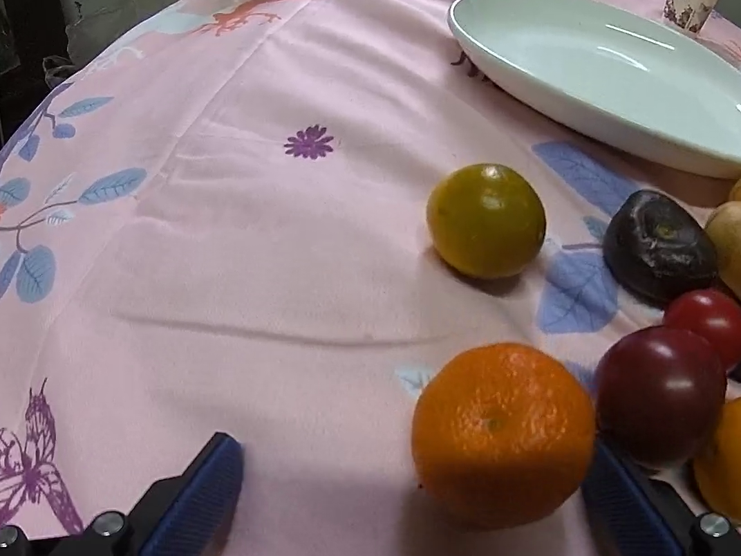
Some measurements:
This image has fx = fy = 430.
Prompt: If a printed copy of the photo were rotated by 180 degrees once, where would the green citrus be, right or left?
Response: Left.

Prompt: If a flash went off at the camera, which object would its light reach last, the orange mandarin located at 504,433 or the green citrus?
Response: The green citrus.

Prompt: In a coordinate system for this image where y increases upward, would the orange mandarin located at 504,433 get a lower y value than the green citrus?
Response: Yes.

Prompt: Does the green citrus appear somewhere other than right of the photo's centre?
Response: No.

